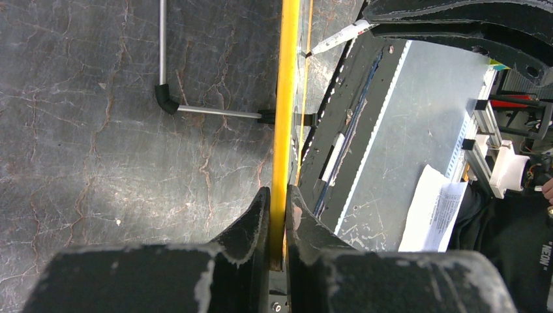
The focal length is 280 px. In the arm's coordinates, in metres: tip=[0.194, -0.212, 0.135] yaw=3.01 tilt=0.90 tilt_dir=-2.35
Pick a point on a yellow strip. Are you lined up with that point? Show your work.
Yellow strip: pixel (285, 81)
Where the gripper would land if lowered straight down: (187, 154)
Gap right in the image ≈ -0.022 m, ignoring height (the point only appears right of the landing spot because of the viewpoint)
Gap up in the image ≈ 0.055 m
Image right, in the arm's axes = (cos(yaw), sin(yaw)) = (cos(3.01), sin(3.01)) = (-0.991, 0.131)
Image up, in the arm's axes = (-sin(yaw), cos(yaw)) = (-0.131, -0.991)
Move = gap right * image right + gap up * image up = -0.022 * (-0.991, 0.131) + 0.055 * (-0.131, -0.991) = (0.015, -0.057) m
Goal = tip + move = (0.194, -0.212) + (0.015, -0.057) = (0.209, -0.269) m
Length of the move = sqrt(0.015^2 + (-0.057)^2) = 0.059 m
Lined up (within 0.02 m)? 0.059 >= 0.02, so no
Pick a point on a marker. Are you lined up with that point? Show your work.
Marker: pixel (360, 26)
Where the gripper would land if lowered straight down: (187, 154)
Gap right in the image ≈ 0.105 m
Gap up in the image ≈ 0.103 m
Image right, in the arm's axes = (cos(yaw), sin(yaw)) = (cos(3.01), sin(3.01)) = (-0.991, 0.131)
Image up, in the arm's axes = (-sin(yaw), cos(yaw)) = (-0.131, -0.991)
Move = gap right * image right + gap up * image up = 0.105 * (-0.991, 0.131) + 0.103 * (-0.131, -0.991) = (-0.118, -0.088) m
Goal = tip + move = (0.194, -0.212) + (-0.118, -0.088) = (0.076, -0.300) m
Length of the move = sqrt((-0.118)^2 + (-0.088)^2) = 0.147 m
Lined up (within 0.02 m)? 0.147 >= 0.02, so no
